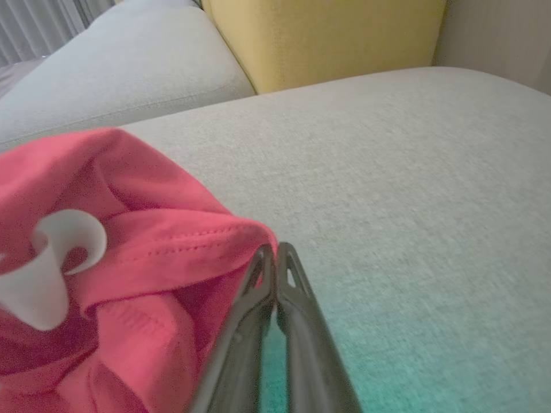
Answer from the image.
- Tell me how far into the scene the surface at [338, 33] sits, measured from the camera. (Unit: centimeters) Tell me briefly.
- The distance from the camera to the surface at [338, 33] is 44.2 centimeters.
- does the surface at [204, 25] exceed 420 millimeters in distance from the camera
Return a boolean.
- true
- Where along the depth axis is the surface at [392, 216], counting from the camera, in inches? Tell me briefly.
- The surface at [392, 216] lies at roughly 6.6 inches from the camera.
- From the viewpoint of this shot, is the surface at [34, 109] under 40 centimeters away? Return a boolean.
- false
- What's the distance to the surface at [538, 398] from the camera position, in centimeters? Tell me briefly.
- Relative to the camera, the surface at [538, 398] sits at a depth of 9.7 centimeters.
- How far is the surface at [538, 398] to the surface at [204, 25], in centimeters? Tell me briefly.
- Between the surface at [538, 398] and the surface at [204, 25], the distance is 107.6 centimeters.
